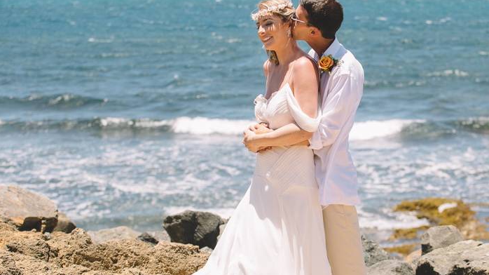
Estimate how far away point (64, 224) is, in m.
8.05
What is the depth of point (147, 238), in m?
8.20
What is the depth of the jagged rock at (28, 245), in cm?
556.6
